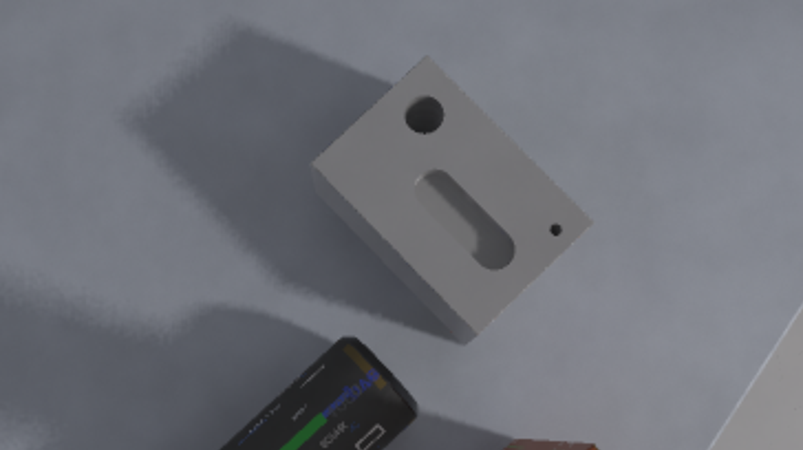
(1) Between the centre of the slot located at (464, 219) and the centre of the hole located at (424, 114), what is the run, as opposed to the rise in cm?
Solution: Approx. 5.3 cm.
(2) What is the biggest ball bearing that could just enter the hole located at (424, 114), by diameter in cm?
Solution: Approx. 1.9 cm.
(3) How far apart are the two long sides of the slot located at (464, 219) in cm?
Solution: Approx. 1.9 cm.
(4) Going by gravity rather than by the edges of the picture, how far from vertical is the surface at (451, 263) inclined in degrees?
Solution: Approx. 90°.
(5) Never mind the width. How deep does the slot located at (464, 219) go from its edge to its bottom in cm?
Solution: Approx. 1.0 cm.
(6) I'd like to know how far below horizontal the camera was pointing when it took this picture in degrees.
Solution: Approx. 78°.
